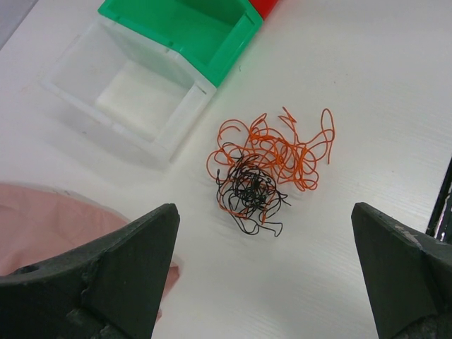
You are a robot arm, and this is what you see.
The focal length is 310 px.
[request] Does the white bin @ (131, 82) appear somewhere other than right of the photo's centre?
[reply] yes
[request] Suppose a robot must pull the pink cloth @ (27, 224), not push it, so it lines up with the image centre. Which side of the pink cloth @ (27, 224) should the gripper hold, right or left?
[reply] right
